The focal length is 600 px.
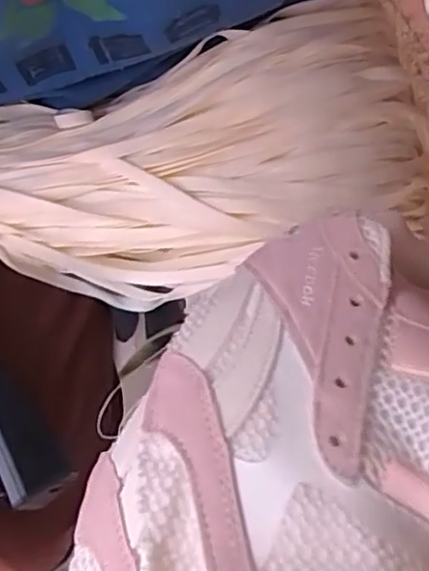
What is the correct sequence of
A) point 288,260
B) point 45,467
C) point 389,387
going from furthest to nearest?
point 45,467
point 288,260
point 389,387

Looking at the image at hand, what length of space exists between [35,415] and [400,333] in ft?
0.685

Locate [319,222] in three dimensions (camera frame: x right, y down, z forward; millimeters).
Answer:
(39, -25, 228)

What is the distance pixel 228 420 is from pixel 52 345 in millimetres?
215

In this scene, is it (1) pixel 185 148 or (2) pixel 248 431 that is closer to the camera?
(2) pixel 248 431

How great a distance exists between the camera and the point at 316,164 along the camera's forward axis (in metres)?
0.325

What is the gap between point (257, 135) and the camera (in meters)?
0.326

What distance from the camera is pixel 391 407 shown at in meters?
0.194

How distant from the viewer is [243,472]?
0.181m

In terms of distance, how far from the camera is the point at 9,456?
1.010ft

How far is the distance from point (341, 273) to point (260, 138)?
0.136 metres

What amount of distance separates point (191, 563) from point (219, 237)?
200 mm

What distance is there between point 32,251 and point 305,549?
0.796 feet

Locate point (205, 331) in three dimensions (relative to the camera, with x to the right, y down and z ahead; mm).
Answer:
(-3, 14, 214)

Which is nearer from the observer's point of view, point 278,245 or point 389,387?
point 389,387

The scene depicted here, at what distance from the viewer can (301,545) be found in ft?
0.563

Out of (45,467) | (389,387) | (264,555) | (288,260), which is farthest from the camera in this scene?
(45,467)

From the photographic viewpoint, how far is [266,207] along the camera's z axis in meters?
0.321

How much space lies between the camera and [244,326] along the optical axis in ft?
0.679

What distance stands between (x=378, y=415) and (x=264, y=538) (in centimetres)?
4.9

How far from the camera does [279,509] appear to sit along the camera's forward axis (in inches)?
6.94

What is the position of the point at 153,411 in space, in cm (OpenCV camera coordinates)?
(-2.0, 3.8, 20.2)

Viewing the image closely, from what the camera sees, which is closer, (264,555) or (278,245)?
(264,555)
